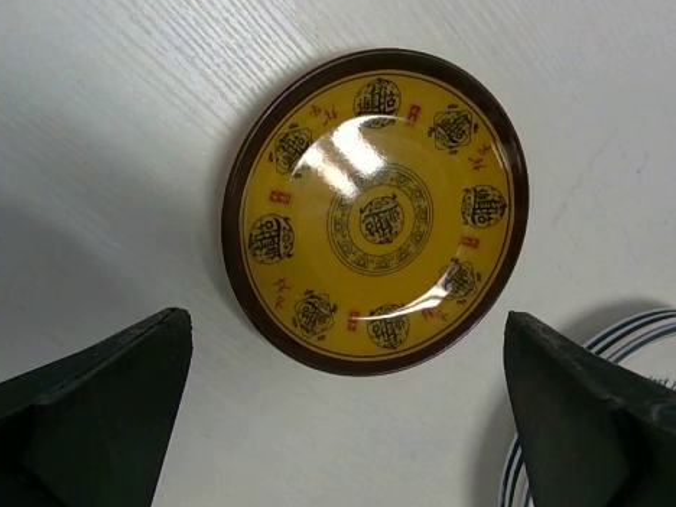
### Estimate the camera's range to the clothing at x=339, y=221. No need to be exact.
I'd need a view that shows the clothing, and this one doesn't.

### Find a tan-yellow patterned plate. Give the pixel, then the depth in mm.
x=376, y=211, 267 mm

